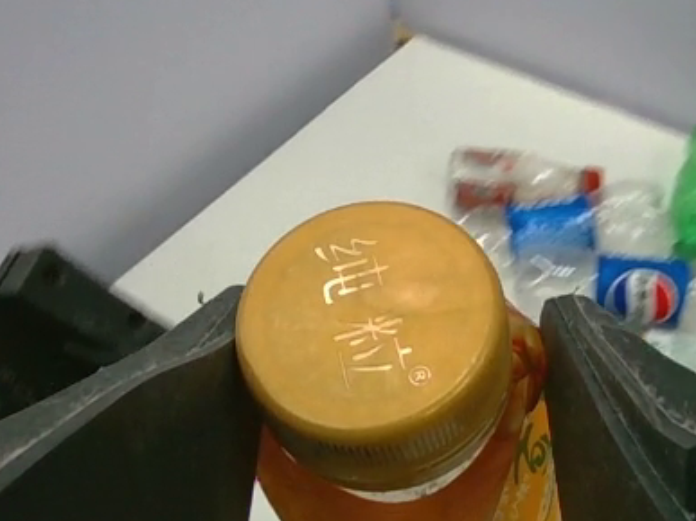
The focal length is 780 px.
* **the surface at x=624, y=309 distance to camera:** 62.3 centimeters.
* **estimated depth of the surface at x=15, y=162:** 71.4 centimeters.
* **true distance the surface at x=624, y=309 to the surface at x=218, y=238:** 41.3 centimeters.
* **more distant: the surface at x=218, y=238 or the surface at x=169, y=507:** The surface at x=218, y=238.
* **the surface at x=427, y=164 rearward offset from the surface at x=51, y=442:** 75.3 centimeters.
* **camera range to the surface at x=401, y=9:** 97.9 centimeters.
